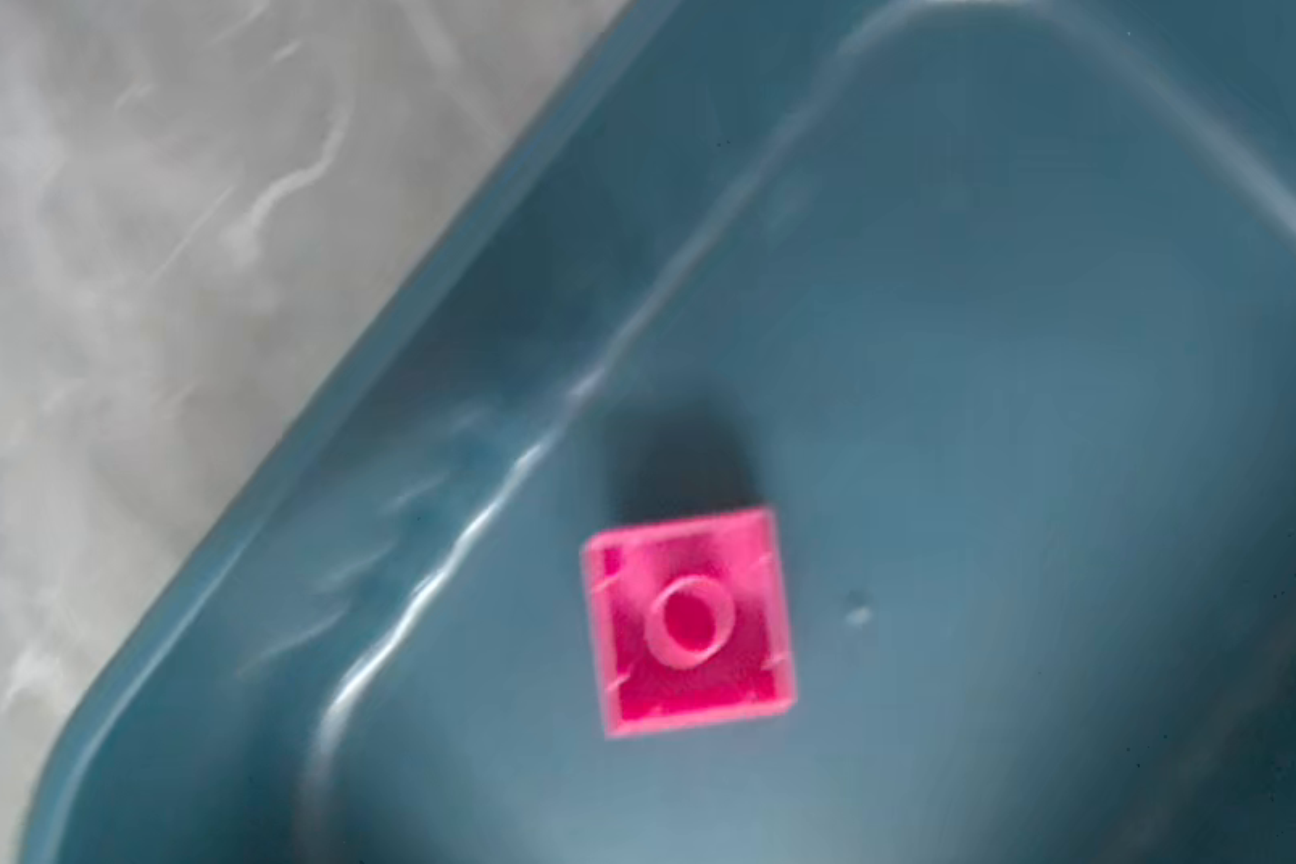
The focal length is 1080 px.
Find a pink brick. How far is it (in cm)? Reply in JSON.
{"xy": [687, 603], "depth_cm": 18.6}
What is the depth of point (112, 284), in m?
0.213
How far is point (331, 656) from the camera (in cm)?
20.2
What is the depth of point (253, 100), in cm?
21.3
